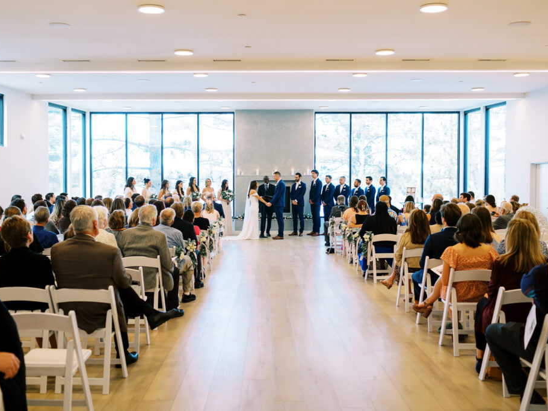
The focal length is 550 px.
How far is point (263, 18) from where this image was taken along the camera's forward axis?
7.10 meters

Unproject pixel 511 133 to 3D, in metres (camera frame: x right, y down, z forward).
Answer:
(6.47, -1.97, 15.10)

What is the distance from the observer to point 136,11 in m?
6.76

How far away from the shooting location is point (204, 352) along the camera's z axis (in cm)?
508

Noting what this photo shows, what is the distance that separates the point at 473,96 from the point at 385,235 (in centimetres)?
766

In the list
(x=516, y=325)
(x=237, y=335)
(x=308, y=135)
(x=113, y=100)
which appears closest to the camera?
(x=516, y=325)

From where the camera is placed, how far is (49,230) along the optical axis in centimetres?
717

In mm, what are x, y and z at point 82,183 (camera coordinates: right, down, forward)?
(-6278, -731, 17841)

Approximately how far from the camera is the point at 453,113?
60.7 feet

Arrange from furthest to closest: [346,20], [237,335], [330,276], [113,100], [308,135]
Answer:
[308,135], [113,100], [330,276], [346,20], [237,335]

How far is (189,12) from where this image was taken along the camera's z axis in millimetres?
6840

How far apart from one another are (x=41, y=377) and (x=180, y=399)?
1.07 meters

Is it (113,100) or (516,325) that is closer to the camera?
(516,325)

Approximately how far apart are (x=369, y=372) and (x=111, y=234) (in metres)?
2.71

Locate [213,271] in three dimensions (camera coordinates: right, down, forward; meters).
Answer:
(-1.09, 1.17, 9.77)

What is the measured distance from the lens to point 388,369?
463 centimetres

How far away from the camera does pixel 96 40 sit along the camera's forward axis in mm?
8383

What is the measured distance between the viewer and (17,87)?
12.9 metres

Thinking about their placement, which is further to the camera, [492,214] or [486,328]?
[492,214]

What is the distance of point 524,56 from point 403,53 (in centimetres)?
232

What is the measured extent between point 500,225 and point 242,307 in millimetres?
4002

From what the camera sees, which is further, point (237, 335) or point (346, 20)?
point (346, 20)

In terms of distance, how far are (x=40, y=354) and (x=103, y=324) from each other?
79 centimetres
